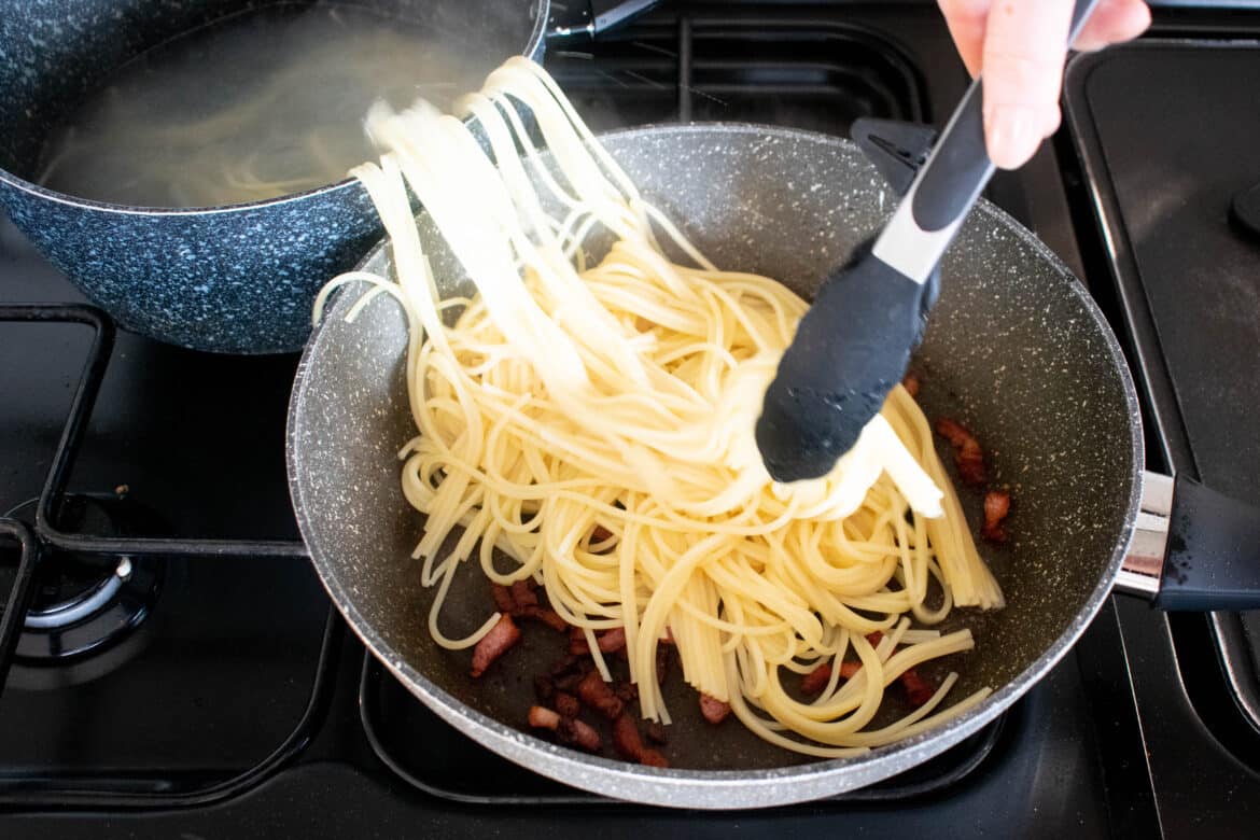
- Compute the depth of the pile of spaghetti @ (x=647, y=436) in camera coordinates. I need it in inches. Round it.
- In camera coordinates, the pile of spaghetti @ (x=647, y=436) has a depth of 18 in.
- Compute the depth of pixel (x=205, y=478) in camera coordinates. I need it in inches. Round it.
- In camera coordinates, pixel (x=205, y=478) has a depth of 19 in.
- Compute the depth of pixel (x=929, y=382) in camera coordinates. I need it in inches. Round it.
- In camera coordinates, pixel (x=929, y=382) has a depth of 20 in.
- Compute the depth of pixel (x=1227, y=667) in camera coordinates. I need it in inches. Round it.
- In camera coordinates, pixel (x=1227, y=667) has a depth of 17 in.
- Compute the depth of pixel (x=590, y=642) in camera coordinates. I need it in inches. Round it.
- In camera coordinates, pixel (x=590, y=642) has a depth of 17 in.
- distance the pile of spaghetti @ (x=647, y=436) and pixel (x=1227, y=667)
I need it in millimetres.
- A straight line from the pile of spaghetti @ (x=647, y=436) to pixel (x=1227, y=667) would be 191 mm long.
